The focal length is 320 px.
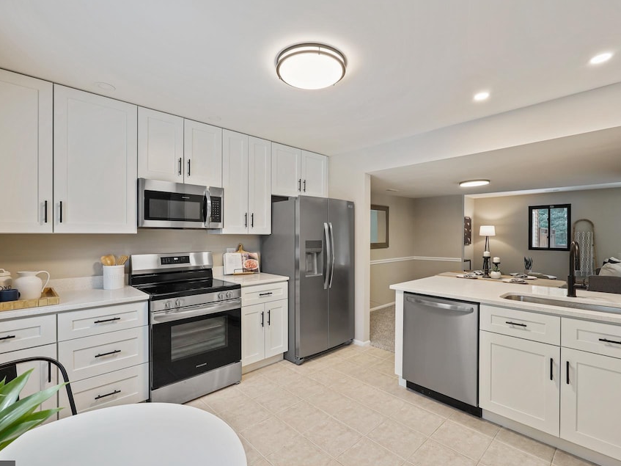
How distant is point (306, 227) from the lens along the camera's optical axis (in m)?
3.46

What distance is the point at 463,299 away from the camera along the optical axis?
2.44m

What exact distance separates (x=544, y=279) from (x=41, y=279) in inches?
261

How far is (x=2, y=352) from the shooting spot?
194 cm

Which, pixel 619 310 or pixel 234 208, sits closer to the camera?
pixel 619 310

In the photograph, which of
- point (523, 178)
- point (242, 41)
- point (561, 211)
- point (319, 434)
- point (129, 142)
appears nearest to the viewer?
point (242, 41)

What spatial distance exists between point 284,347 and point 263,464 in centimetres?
151

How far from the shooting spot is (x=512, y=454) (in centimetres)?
202

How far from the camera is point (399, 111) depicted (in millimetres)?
2797

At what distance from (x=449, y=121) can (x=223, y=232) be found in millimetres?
2410

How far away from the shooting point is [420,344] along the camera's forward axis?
273cm

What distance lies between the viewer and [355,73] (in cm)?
218

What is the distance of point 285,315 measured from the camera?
3462mm

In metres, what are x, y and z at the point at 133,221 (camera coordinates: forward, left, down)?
(2.68, 1.48, -0.10)

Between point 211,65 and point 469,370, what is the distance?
2.83 meters

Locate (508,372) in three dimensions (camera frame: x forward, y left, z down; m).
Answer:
(2.25, -1.38, 0.98)

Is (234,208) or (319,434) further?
(234,208)

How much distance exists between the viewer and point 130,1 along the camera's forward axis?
153 cm

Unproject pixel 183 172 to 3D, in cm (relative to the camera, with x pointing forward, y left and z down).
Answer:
(297, 117, -56)

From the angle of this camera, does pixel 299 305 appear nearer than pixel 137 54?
No

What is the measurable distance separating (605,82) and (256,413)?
11.4 ft

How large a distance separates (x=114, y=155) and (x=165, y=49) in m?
1.08

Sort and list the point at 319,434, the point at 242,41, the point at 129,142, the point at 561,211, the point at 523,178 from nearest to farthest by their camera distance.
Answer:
the point at 242,41, the point at 319,434, the point at 129,142, the point at 523,178, the point at 561,211
